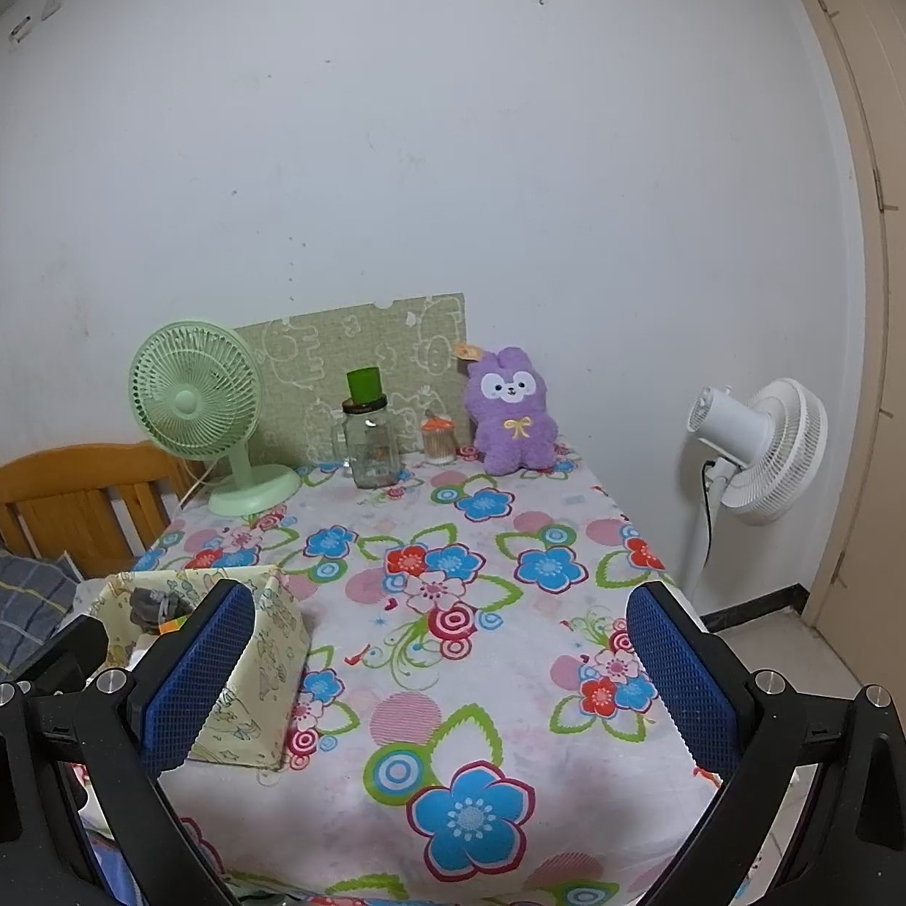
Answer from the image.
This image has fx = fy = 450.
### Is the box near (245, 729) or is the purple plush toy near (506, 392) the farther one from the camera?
purple plush toy

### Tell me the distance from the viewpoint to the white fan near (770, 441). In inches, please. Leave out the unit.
25.6

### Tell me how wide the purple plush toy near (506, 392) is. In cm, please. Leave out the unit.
12.1

